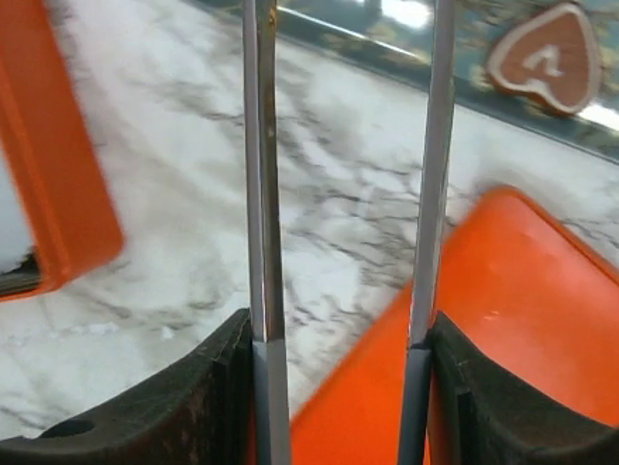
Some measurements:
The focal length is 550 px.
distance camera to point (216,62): 278 millimetres
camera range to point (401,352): 289 millimetres
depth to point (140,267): 314 millimetres
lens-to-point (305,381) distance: 308 millimetres
